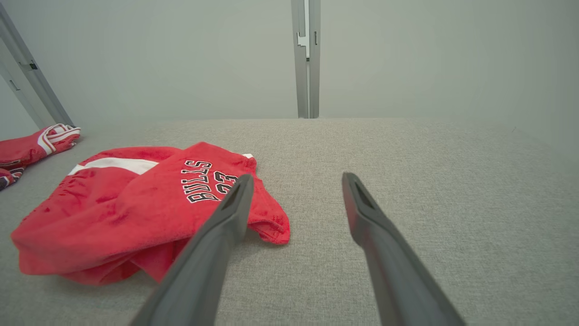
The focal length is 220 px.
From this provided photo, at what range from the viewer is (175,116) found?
0.853 m

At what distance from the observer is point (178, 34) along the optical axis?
2.252 feet

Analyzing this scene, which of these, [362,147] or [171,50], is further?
[171,50]

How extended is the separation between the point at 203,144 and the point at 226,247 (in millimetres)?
206

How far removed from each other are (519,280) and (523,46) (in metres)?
0.741

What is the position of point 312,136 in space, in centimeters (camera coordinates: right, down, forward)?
(4.2, -4.5, 39.8)

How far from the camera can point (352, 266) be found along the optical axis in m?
0.204

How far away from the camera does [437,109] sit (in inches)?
28.47

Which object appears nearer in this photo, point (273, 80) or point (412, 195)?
point (412, 195)

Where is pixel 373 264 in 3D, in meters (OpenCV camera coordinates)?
(0.028, 0.033, 0.073)

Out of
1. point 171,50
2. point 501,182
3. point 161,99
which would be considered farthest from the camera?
point 161,99

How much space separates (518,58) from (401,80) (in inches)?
12.73

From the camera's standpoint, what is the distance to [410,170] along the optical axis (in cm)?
30.4

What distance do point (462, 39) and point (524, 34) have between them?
0.162 metres

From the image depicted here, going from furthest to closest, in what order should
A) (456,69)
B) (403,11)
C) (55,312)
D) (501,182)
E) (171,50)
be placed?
(171,50), (456,69), (403,11), (501,182), (55,312)

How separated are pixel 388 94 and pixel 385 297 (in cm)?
76.2

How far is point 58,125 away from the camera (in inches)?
18.39

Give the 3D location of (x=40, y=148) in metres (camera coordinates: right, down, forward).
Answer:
(-0.471, -0.025, 0.401)

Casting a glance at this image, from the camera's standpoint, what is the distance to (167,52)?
720mm

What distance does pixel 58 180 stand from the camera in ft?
1.117

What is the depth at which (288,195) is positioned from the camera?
275 millimetres

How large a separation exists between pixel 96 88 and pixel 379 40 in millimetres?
1012
